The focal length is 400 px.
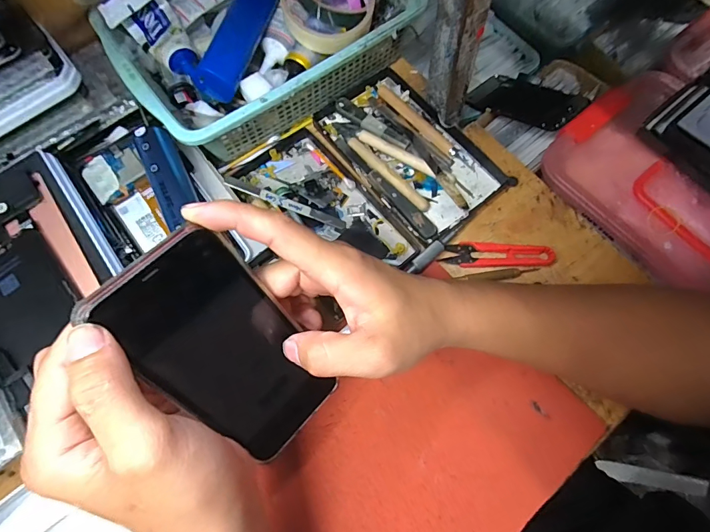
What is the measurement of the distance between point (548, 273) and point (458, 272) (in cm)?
8.1

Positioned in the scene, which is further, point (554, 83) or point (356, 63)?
point (554, 83)

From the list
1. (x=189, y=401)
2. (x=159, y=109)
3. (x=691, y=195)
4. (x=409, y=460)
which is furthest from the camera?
(x=691, y=195)

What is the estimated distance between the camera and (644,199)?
15.47 inches

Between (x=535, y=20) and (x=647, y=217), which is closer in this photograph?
(x=647, y=217)

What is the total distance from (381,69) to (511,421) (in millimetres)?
356

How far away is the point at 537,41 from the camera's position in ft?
1.786

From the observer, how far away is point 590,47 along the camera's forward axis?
1.652 ft

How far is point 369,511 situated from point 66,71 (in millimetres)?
414

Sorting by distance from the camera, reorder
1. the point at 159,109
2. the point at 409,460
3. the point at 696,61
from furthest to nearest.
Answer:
the point at 696,61 → the point at 159,109 → the point at 409,460

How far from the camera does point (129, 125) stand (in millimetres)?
397

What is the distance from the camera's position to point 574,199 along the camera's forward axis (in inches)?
15.99

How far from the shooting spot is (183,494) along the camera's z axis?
0.588 ft

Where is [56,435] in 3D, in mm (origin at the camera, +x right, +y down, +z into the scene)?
(-129, 74, 184)

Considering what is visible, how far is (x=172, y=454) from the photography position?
176mm

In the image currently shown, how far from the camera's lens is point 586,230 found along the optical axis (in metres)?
0.360

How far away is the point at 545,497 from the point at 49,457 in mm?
308

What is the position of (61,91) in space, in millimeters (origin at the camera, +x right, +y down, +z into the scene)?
(-230, -138, 333)

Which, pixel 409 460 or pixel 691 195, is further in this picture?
pixel 691 195

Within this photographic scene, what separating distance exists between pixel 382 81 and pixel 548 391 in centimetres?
34.0

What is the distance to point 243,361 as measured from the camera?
9.63 inches

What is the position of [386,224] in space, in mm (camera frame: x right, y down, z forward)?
(31, -39, 376)

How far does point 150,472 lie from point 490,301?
8.01 inches
